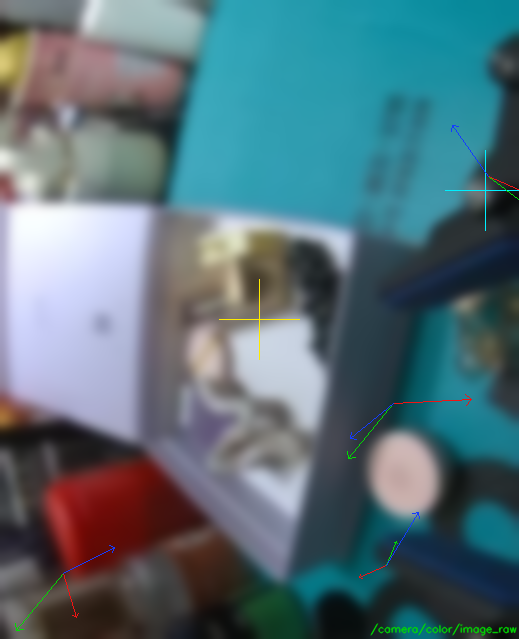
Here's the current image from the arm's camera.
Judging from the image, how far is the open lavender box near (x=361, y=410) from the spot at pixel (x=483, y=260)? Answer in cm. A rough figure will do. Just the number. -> 19
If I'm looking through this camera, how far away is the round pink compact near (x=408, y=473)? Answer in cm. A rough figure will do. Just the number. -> 24
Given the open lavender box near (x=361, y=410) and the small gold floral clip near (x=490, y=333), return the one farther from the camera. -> open lavender box
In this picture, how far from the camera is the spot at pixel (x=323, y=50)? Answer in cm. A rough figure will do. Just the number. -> 31
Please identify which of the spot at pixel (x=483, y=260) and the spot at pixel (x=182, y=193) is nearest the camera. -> spot at pixel (x=483, y=260)
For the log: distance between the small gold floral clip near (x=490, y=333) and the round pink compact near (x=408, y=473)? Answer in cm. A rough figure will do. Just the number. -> 9
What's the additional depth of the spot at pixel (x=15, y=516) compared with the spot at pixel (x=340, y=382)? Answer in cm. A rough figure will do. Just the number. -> 18
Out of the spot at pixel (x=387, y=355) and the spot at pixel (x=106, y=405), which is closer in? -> spot at pixel (x=387, y=355)
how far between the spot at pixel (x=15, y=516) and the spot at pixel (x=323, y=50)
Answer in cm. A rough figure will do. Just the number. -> 53
